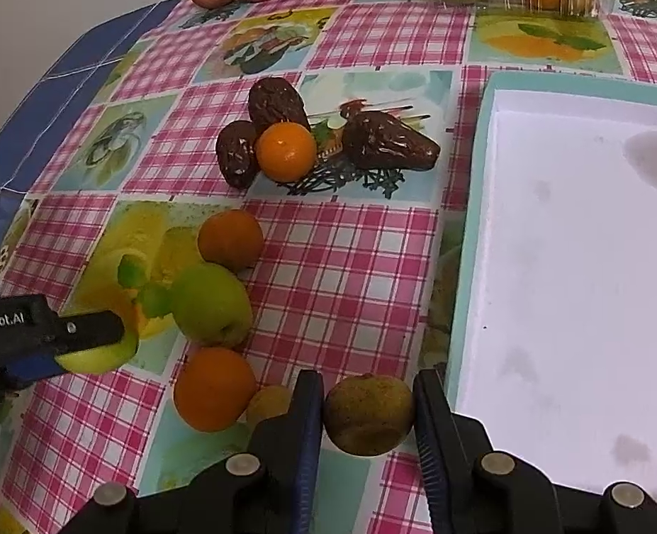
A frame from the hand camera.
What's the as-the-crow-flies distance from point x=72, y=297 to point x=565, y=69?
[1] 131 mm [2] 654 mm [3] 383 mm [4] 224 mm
3
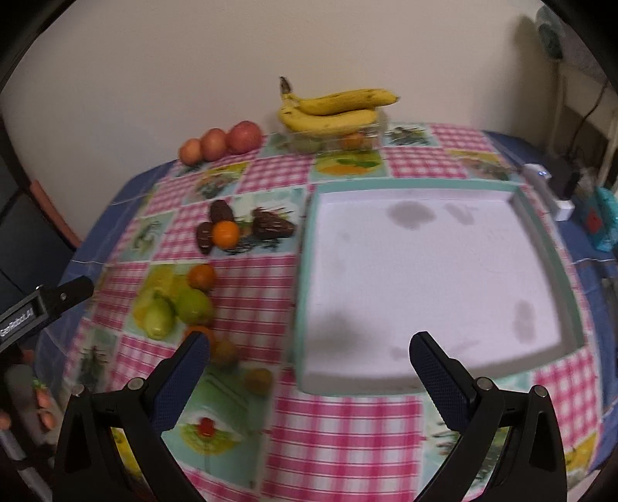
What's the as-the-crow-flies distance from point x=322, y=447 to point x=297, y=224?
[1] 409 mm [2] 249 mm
2
